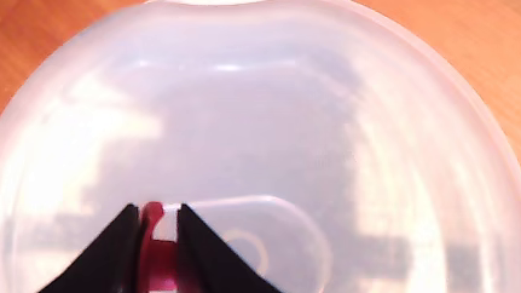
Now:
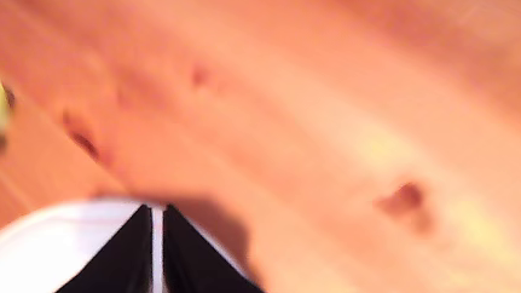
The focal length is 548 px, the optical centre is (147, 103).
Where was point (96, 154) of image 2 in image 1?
out of view
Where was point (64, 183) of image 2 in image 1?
out of view
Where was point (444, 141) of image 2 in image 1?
out of view
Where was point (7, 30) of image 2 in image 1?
out of view
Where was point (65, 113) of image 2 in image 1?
out of view
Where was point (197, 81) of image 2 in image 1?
out of view
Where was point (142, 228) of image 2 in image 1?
on the gripper
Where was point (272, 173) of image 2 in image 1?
out of view
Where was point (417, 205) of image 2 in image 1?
out of view
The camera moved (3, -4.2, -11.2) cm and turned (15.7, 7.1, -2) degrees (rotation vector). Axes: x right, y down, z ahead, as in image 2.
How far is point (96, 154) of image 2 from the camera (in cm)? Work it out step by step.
In image 1: out of view, so can't triangulate
Depth ≈ 36.6 cm
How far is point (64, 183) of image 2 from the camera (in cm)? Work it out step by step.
In image 1: out of view, so can't triangulate
Depth ≈ 36.0 cm
